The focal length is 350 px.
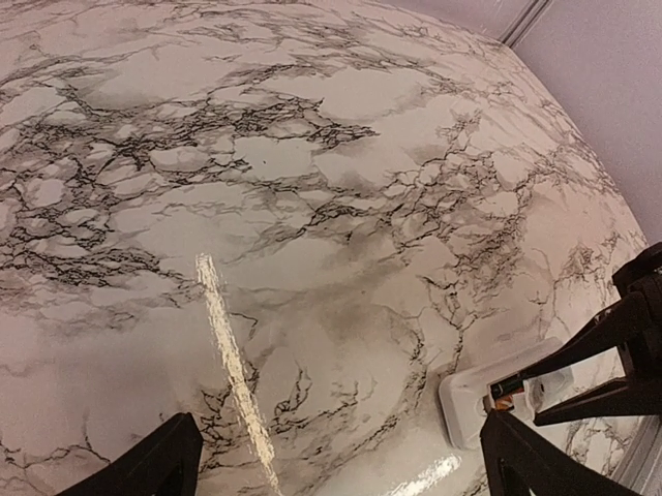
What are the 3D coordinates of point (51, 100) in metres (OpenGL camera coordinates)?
(-0.219, 0.119, -0.187)

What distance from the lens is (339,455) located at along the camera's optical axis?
16.1 cm

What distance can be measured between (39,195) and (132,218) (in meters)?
0.07

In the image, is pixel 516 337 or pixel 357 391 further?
pixel 516 337

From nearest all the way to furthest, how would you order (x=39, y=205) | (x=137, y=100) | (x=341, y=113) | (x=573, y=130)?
1. (x=39, y=205)
2. (x=137, y=100)
3. (x=341, y=113)
4. (x=573, y=130)

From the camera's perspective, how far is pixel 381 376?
0.19 metres

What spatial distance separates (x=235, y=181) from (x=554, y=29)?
0.81m

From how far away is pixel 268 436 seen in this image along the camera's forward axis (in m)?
0.15

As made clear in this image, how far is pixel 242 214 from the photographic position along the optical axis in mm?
206

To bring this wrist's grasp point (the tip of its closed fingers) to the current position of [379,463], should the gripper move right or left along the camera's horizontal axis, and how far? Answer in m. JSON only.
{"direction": "right", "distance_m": 0.022}

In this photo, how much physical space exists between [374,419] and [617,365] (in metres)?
0.30

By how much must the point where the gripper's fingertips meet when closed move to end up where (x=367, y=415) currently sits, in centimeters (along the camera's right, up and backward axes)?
(1.6, -3.5, -8.4)

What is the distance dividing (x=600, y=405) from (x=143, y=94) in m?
0.36

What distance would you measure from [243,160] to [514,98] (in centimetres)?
46.7

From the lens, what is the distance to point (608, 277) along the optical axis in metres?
0.35

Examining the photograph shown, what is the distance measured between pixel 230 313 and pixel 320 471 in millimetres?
95

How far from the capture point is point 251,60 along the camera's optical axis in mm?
279

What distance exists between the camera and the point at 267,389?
6.52 inches

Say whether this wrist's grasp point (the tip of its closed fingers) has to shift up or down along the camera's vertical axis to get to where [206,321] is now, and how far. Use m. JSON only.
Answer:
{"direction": "up", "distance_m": 0.019}

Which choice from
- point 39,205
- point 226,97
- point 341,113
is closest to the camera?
point 39,205

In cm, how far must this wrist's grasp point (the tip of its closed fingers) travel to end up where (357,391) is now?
9.2

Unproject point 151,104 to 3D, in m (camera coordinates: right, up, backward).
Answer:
(-0.138, 0.112, -0.218)

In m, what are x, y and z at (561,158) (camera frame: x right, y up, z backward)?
(0.338, 0.146, -0.440)

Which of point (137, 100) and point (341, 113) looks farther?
point (341, 113)

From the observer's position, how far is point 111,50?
0.753 ft

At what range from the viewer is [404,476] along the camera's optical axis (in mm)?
166
